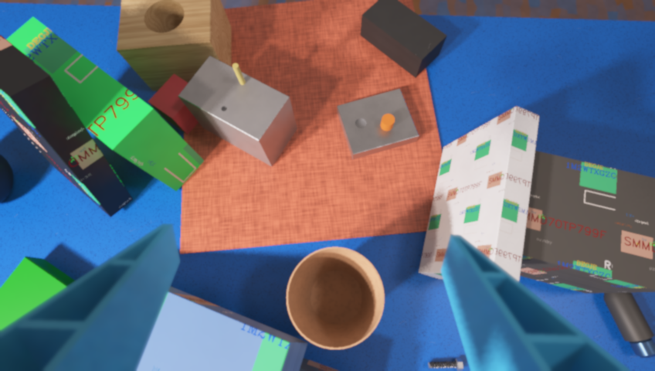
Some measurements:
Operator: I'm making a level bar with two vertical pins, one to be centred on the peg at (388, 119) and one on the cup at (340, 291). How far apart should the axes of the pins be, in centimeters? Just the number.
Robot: 16.4
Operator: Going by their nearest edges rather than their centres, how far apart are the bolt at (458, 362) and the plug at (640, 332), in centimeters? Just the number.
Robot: 13.0
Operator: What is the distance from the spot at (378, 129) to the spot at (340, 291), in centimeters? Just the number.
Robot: 15.4
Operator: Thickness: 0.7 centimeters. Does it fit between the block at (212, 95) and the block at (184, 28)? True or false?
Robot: True.
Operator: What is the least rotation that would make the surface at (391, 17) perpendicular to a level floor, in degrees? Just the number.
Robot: 90
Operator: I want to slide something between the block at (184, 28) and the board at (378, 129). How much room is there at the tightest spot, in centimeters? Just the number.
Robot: 11.6
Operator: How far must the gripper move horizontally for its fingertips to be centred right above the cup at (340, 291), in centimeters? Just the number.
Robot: 1.3
